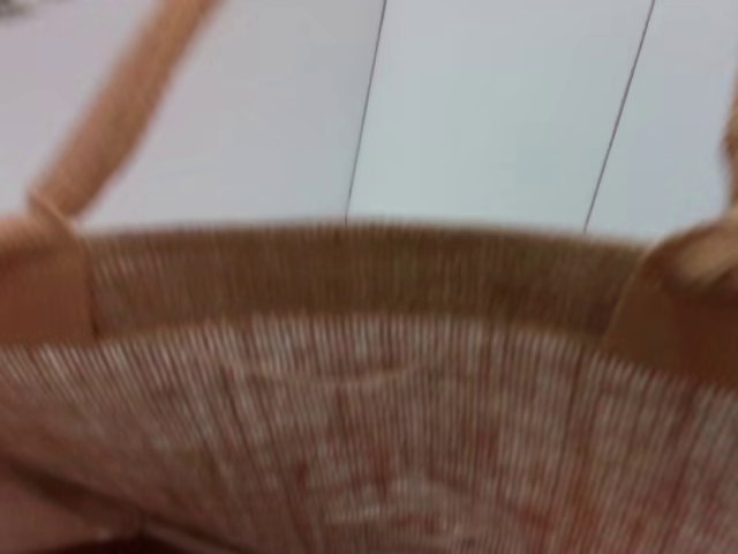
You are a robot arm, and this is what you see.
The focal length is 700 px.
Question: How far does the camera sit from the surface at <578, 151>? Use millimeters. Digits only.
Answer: 536

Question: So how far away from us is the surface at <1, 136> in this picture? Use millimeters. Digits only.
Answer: 572

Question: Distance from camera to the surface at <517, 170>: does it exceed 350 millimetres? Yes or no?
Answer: yes

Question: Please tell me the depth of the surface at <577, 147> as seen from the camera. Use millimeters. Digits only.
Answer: 537

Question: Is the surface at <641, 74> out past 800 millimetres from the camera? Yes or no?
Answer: no

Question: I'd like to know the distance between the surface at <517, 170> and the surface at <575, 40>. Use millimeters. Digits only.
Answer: 111

